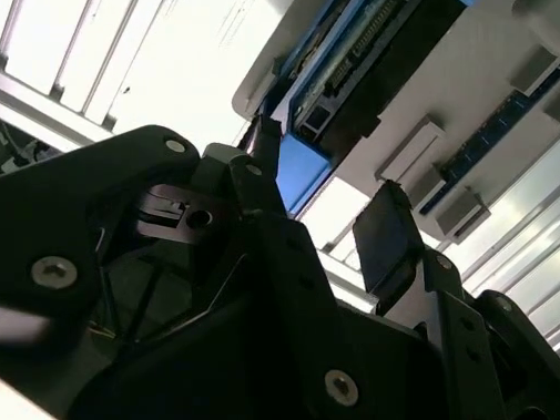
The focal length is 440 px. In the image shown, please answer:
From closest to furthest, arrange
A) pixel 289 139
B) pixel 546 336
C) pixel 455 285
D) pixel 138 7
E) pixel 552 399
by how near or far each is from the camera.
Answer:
1. pixel 552 399
2. pixel 455 285
3. pixel 289 139
4. pixel 138 7
5. pixel 546 336

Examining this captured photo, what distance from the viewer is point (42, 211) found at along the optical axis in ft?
0.236

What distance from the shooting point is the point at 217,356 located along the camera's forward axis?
0.070 meters

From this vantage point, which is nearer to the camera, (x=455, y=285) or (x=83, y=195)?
(x=83, y=195)

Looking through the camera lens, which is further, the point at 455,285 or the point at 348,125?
the point at 348,125

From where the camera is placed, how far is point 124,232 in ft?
0.320

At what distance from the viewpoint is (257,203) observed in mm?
101

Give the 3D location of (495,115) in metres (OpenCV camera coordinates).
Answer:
(0.150, -0.066, 0.298)

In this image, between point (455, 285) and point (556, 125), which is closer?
point (455, 285)

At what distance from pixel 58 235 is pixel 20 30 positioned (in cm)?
29.3

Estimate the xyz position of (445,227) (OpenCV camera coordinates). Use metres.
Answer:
(0.127, 0.014, 0.334)

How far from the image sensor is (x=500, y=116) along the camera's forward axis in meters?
0.292

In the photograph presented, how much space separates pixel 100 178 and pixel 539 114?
1.025 ft

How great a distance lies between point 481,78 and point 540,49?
40mm

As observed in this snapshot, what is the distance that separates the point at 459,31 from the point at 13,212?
0.283 m

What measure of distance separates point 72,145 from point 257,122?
240 mm

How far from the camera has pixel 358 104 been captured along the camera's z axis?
0.152 meters

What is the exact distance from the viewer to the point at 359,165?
1.069 feet

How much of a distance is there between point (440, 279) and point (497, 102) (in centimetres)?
23.7

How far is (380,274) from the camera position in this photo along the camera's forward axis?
127mm

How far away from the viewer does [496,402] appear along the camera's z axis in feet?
0.246

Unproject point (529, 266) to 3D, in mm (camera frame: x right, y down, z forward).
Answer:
(221, 50, 380)

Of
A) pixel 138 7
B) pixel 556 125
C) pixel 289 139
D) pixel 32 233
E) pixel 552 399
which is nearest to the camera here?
pixel 32 233
